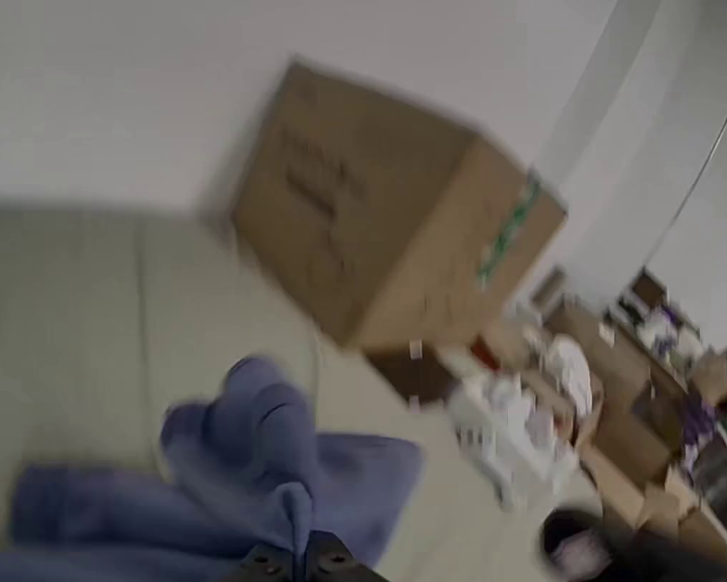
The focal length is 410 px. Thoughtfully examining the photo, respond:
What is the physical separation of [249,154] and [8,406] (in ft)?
2.94

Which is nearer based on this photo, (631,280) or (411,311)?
(411,311)

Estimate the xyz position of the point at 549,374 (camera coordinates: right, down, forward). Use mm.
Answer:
(594, 240, 1205)

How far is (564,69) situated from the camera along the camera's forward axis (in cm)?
160.6

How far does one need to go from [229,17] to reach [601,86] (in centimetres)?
179.2

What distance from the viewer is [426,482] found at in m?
0.58

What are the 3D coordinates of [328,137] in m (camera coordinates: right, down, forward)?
(-0.066, -0.337, 0.862)

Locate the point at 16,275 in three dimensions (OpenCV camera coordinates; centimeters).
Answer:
(-56.2, -5.4, 51.2)

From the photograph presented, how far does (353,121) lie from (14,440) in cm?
79.7

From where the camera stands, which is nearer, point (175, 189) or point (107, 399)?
point (107, 399)

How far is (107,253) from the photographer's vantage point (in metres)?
0.69

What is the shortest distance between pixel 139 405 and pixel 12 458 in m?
0.17

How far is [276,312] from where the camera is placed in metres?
0.80

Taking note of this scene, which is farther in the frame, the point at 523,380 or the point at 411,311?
the point at 523,380

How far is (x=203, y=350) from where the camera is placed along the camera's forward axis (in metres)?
0.59

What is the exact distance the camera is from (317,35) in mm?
967

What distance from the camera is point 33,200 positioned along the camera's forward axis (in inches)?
28.63

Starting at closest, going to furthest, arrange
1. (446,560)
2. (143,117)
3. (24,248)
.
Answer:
(446,560)
(24,248)
(143,117)

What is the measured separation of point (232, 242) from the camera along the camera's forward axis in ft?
3.32

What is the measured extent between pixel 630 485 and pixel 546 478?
2.538 feet

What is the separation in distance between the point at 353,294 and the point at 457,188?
0.28 metres

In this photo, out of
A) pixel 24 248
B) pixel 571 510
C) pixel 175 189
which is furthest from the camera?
pixel 175 189

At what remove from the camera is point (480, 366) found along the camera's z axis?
1118mm
